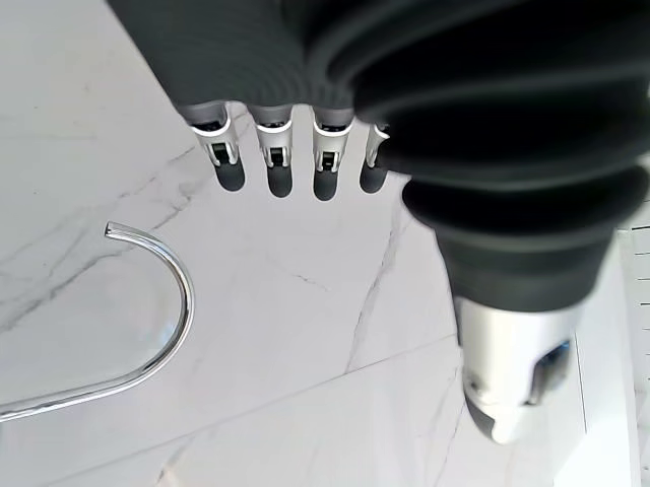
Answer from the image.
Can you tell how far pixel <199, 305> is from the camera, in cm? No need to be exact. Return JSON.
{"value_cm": 56}
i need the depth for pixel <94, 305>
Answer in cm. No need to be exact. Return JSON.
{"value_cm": 48}
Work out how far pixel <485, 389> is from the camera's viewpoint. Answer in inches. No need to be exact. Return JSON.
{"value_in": 4}
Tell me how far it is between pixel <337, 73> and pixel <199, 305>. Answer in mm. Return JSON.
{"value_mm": 562}
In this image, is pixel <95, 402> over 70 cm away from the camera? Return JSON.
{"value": false}
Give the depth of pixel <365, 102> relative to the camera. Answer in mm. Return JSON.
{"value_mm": 69}
